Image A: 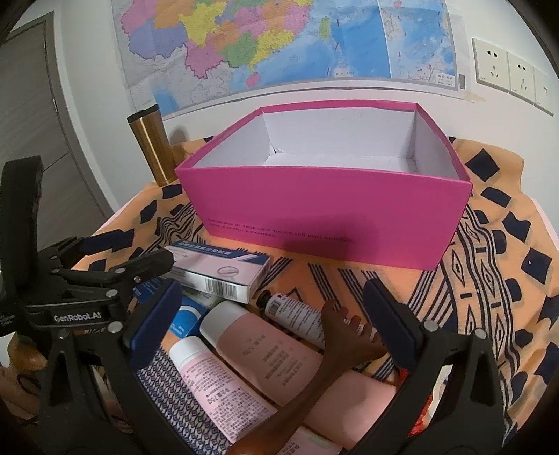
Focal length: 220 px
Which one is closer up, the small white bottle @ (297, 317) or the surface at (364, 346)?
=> the surface at (364, 346)
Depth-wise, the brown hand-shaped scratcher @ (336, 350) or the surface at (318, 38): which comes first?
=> the brown hand-shaped scratcher @ (336, 350)
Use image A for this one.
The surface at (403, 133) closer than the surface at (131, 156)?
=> yes
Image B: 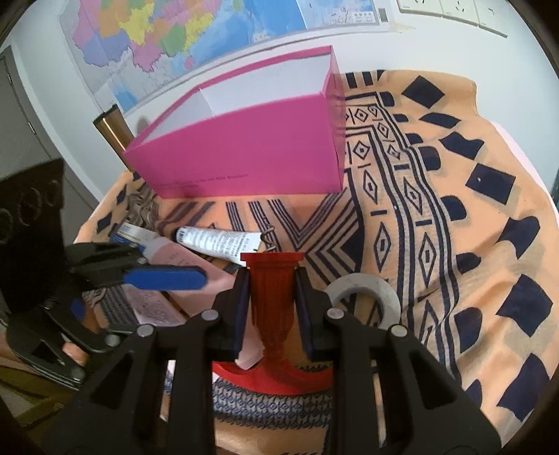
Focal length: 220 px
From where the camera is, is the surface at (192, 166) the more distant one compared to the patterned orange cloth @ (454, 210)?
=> yes
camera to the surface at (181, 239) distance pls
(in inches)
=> roughly 8.4 inches
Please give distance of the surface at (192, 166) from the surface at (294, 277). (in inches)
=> roughly 7.4 inches
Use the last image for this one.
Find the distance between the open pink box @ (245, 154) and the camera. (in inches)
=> roughly 7.9 inches
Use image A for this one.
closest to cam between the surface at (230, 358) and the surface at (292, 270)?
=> the surface at (230, 358)
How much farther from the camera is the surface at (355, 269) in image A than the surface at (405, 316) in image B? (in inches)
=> 3.4 inches
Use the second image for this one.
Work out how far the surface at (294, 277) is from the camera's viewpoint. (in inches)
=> roughly 4.3 inches
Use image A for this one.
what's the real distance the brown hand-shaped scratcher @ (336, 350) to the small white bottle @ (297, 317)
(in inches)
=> roughly 1.7 inches
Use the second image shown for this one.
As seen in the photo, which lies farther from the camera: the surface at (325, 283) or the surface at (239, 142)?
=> the surface at (239, 142)
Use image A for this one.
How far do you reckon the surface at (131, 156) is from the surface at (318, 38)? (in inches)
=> roughly 33.8 inches
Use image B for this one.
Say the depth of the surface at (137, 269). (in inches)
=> roughly 4.8 inches
